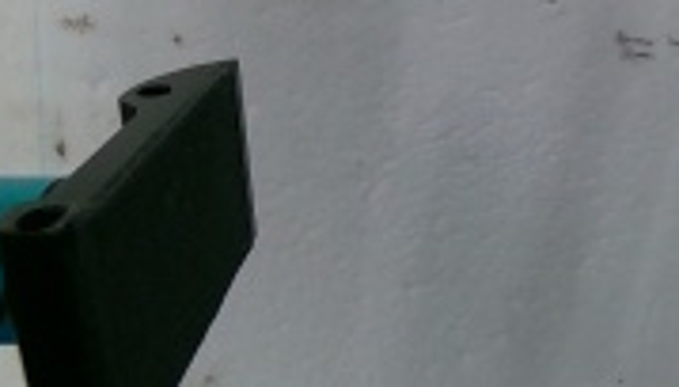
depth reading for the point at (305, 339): 8.5 inches
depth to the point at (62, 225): 2.9 inches
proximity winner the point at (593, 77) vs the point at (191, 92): The point at (191, 92)
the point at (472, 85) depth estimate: 7.1 inches
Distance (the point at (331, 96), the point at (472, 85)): 1.3 inches
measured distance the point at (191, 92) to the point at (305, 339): 4.9 inches
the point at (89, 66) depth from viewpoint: 7.9 inches
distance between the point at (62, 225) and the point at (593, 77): 5.1 inches
